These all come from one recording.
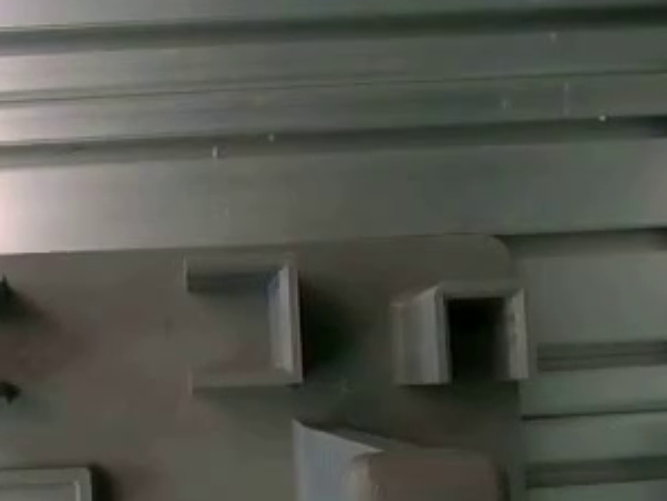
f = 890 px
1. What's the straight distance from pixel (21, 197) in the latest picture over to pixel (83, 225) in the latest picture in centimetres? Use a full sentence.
Going straight from pixel (21, 197) in the latest picture to pixel (83, 225) in the latest picture covers 2.3 cm.
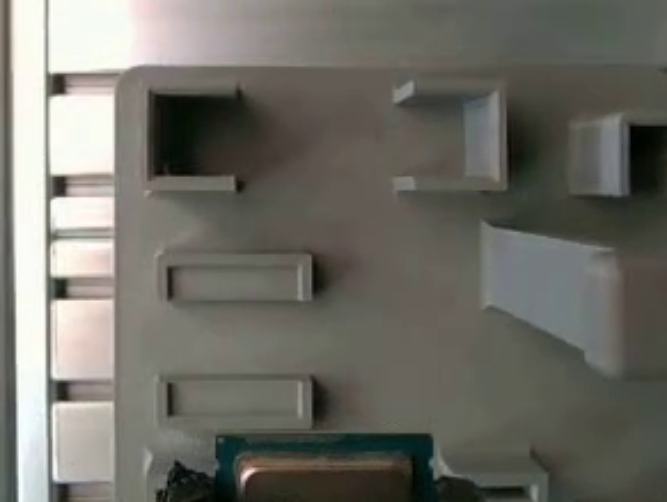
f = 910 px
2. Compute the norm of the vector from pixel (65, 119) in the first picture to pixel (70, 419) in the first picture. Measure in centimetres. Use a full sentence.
From pixel (65, 119) in the first picture to pixel (70, 419) in the first picture it is 10.3 cm.
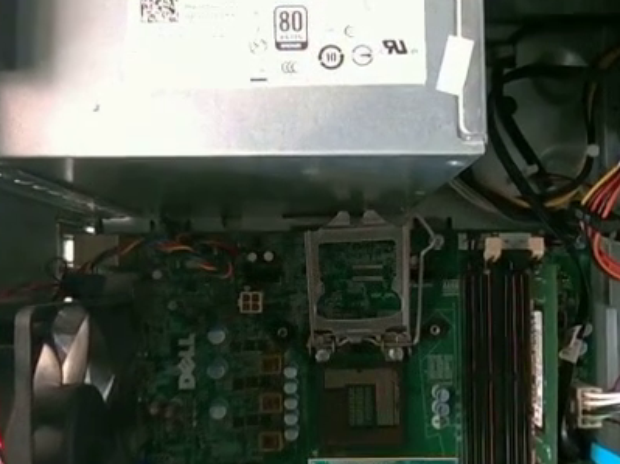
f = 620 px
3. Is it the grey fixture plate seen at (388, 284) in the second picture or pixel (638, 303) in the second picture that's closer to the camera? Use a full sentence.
Checking the grey fixture plate seen at (388, 284) in the second picture against pixel (638, 303) in the second picture, the one with less depth is pixel (638, 303) in the second picture.
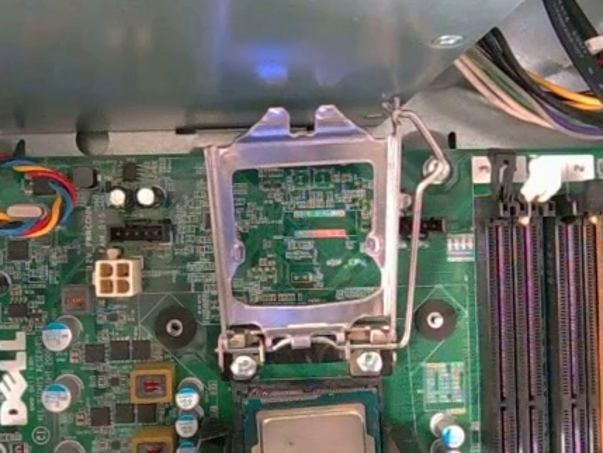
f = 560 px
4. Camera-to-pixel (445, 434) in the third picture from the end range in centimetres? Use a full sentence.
The z-distance from the camera to pixel (445, 434) in the third picture from the end is 36.3 cm.
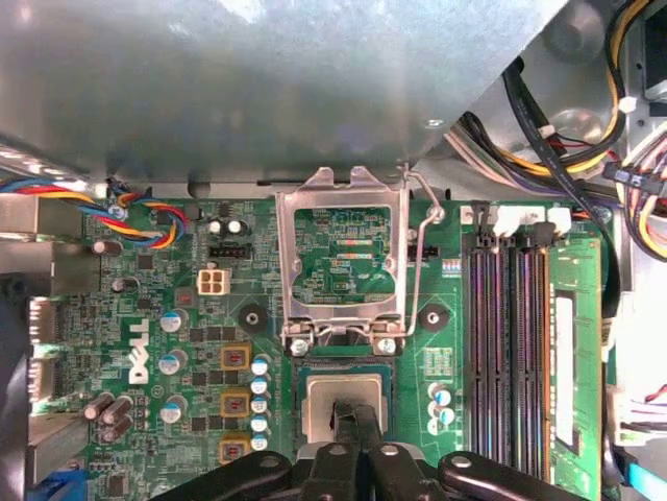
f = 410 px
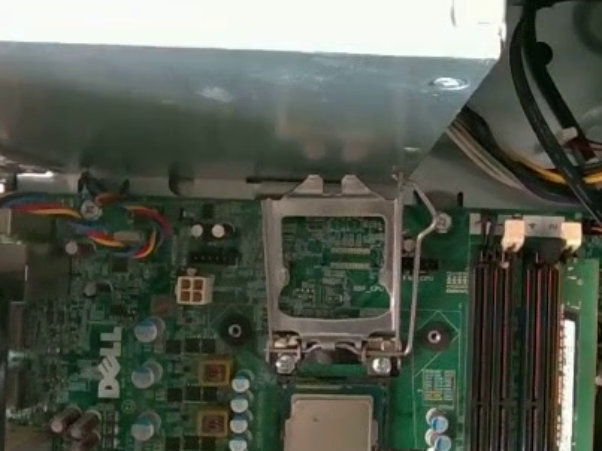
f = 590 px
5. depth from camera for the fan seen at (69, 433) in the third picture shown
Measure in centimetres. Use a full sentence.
The distance from the camera to the fan seen at (69, 433) in the third picture shown comes out to 18.9 cm.
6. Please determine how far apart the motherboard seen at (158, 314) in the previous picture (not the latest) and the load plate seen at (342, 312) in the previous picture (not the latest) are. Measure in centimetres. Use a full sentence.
The distance separating the motherboard seen at (158, 314) in the previous picture (not the latest) and the load plate seen at (342, 312) in the previous picture (not the latest) is roughly 7.7 cm.
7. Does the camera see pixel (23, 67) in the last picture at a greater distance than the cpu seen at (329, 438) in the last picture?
No
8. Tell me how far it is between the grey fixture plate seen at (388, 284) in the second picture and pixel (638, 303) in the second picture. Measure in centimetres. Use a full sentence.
As the crow flies, the grey fixture plate seen at (388, 284) in the second picture to pixel (638, 303) in the second picture is 14.5 cm.
